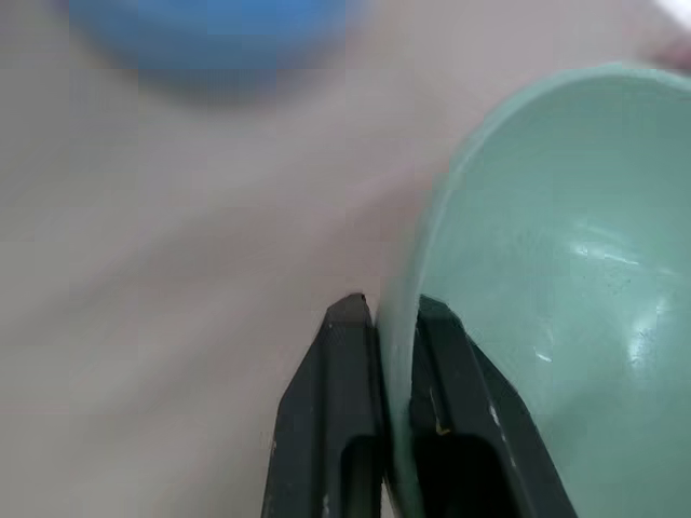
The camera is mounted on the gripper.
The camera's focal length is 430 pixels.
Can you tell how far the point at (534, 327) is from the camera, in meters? approx. 0.124 meters
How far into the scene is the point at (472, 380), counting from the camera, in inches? approx. 2.5 inches
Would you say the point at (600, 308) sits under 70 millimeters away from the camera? no
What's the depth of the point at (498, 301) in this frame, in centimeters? approx. 12.0 centimeters
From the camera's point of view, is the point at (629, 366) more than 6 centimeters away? yes
